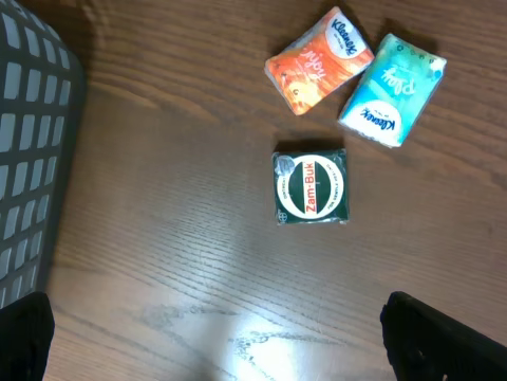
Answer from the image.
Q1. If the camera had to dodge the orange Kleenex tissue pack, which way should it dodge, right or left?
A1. left

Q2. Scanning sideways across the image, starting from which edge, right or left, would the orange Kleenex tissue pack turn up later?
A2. left

